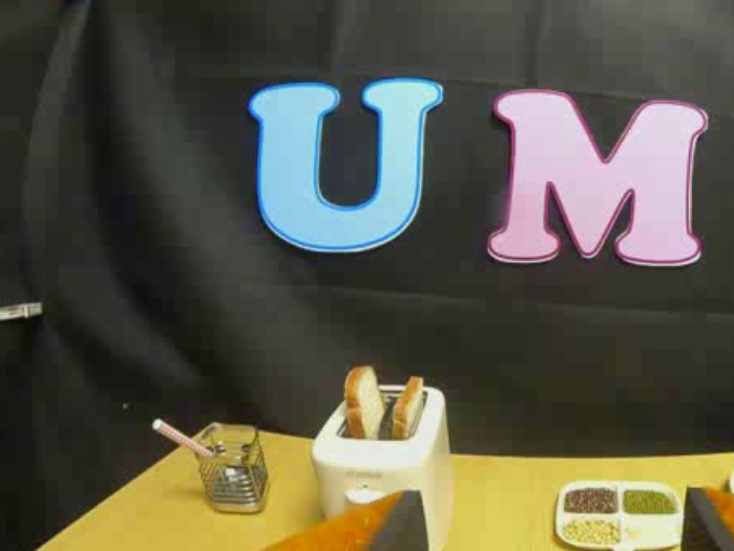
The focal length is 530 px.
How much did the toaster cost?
I can't tell the toaster's price from a photo.
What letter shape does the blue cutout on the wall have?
U
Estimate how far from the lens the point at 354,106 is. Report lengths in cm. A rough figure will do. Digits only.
82
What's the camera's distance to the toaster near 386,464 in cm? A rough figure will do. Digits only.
46
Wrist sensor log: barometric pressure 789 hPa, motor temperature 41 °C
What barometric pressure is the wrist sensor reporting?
789 hPa
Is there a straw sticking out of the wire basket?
Yes, a striped one.
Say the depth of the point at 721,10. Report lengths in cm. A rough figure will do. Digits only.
69
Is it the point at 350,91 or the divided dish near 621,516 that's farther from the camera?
point at 350,91
